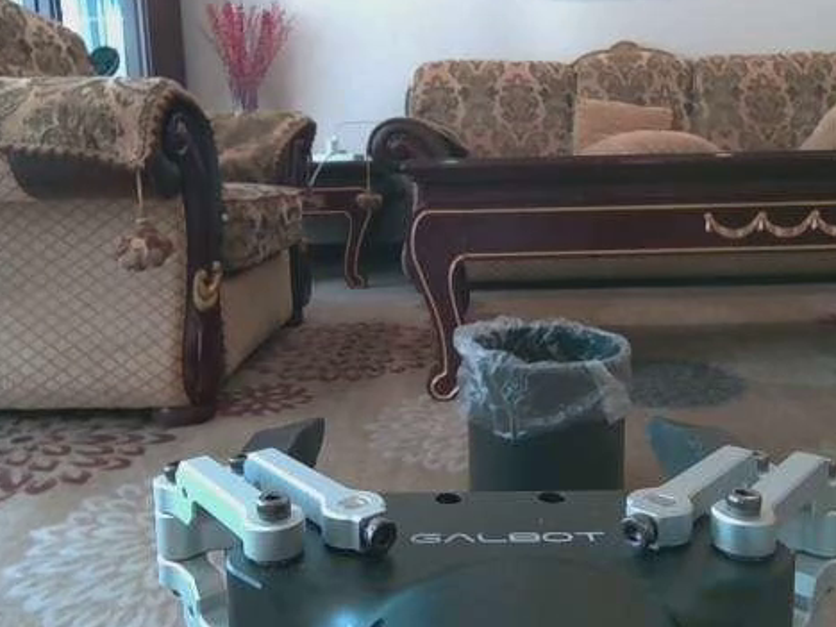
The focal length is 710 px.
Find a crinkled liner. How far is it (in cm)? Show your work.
Location: (535, 376)
Opposite edges: (459, 382), (632, 369)
Apparent size = sqrt((632 - 459)^2 + (382 - 369)^2) = 173 px
Actual size ≈ 22.5 cm
Distance = focal length * actual size / apparent size = 710 * 22.5 / 173 = 92.3 cm
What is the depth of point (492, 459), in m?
0.93
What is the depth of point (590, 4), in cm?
347.3
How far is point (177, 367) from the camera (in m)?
1.36
